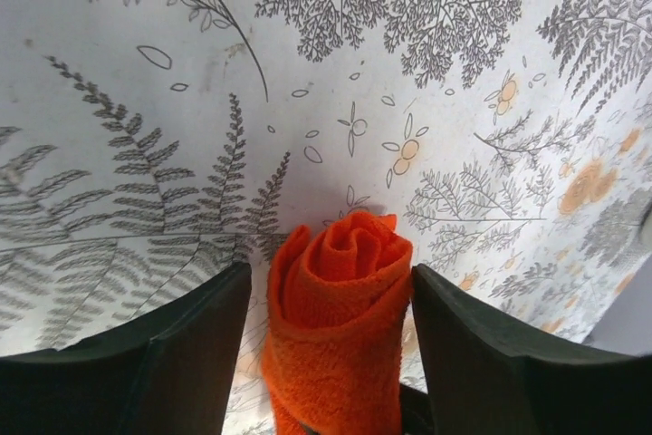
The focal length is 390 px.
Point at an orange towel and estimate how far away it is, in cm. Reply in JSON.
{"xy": [339, 276], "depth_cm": 13.6}
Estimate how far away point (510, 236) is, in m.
0.266
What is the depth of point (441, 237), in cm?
21.9
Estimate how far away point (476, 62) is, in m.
0.162
